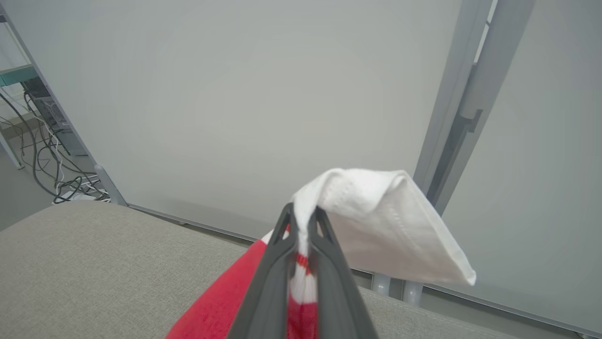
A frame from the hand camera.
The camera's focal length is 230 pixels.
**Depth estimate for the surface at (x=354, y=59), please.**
Approximately 338 millimetres.

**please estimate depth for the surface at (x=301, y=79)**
Approximately 384 millimetres.

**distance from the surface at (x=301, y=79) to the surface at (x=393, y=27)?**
Approximately 150 millimetres.

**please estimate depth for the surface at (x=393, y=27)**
Approximately 300 millimetres.

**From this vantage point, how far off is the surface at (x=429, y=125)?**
Approximately 354 millimetres.

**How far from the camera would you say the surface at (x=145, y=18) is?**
Approximately 419 millimetres.

